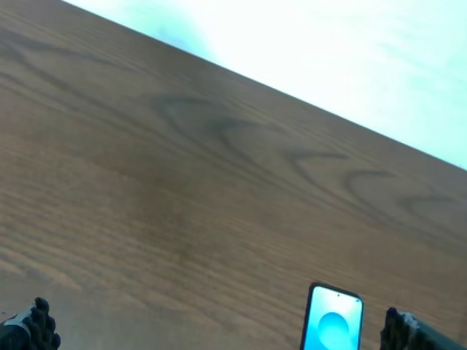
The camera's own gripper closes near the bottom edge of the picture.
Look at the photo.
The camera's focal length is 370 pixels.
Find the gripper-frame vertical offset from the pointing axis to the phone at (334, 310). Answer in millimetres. 257 millimeters down
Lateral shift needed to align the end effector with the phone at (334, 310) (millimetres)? 143 millimeters to the right
